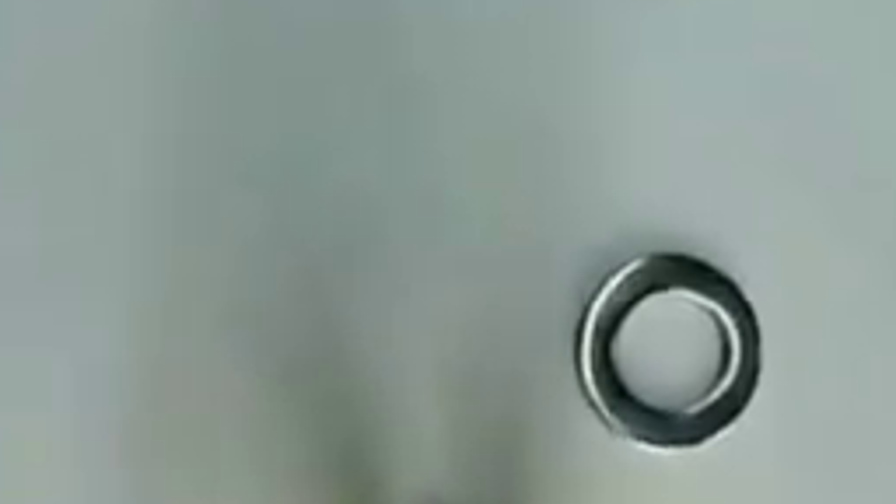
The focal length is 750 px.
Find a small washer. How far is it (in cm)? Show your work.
Position in the image: (656, 278)
Edge pixels: (668, 253), (668, 446)
Size in the image = 446 - 253 = 193 px
Physical size ~ 3.4 cm
Depth = focal length * physical size / size in the image = 750 * 3.4 / 193 = 13.2 cm
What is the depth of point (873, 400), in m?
0.122
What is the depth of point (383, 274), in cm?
13.0
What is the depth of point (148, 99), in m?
0.138
